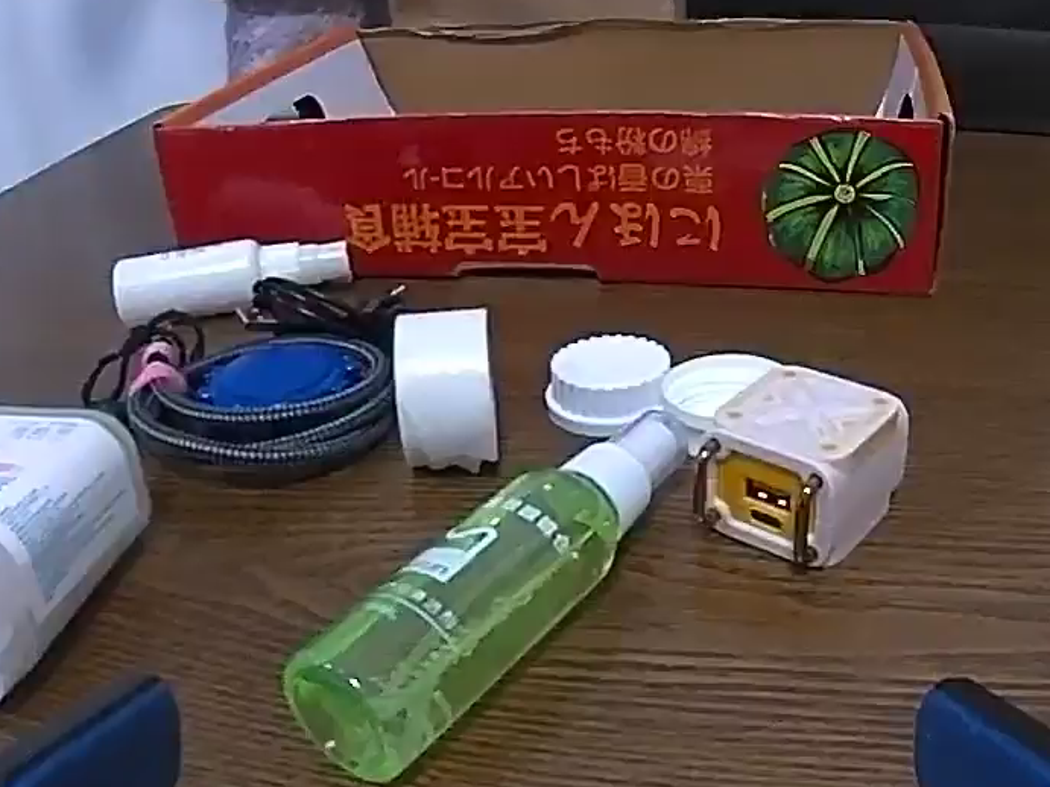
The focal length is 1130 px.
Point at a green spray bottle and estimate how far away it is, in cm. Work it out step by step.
Pixel: (482, 608)
Opposite edges: (445, 534), (545, 639)
Size in pixels = √((545 − 445)² + (639 − 534)²) = 145 px
True size ≈ 3.2 cm
Distance = focal length × true size ÷ size in pixels = 1130 × 3.2 ÷ 145 = 24.9 cm
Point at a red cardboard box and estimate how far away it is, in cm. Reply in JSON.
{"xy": [550, 221], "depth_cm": 44.0}
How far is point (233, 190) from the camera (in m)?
0.46
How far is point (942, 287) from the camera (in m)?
0.43
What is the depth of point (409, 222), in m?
0.45
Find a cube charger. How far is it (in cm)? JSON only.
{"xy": [801, 486], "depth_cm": 26.8}
